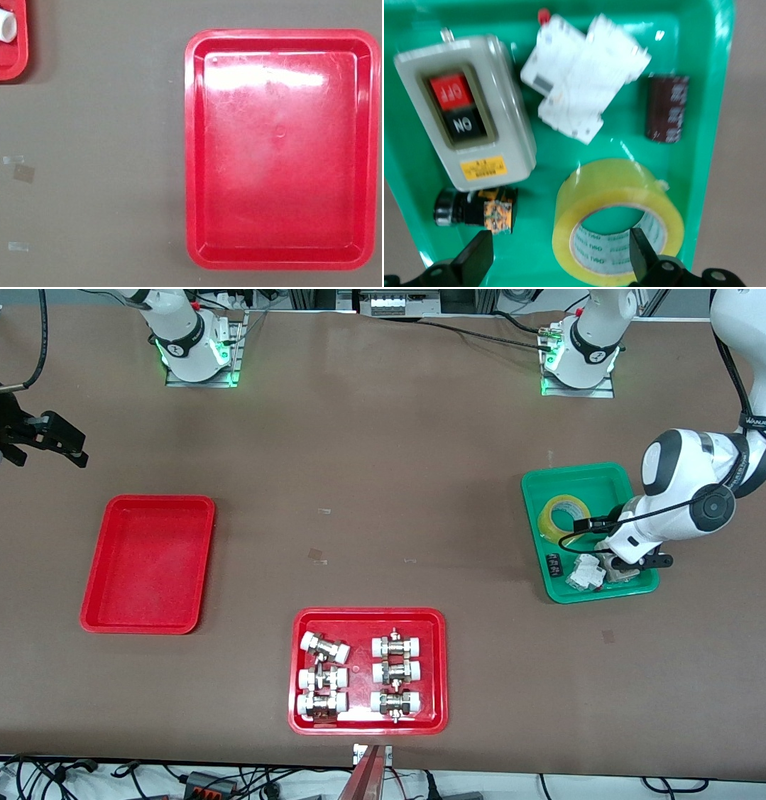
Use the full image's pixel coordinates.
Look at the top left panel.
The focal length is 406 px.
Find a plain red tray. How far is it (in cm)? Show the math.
Position in the image: (284, 149)
Edges: (282, 30), (282, 269)
Apparent size = 269 - 30 = 239 px
Real size: about 32.8 cm
Depth = focal length * real size / apparent size = 406 * 32.8 / 239 = 55.7 cm
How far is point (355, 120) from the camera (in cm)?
57.4
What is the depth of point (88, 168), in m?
0.592
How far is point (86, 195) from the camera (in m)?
0.596
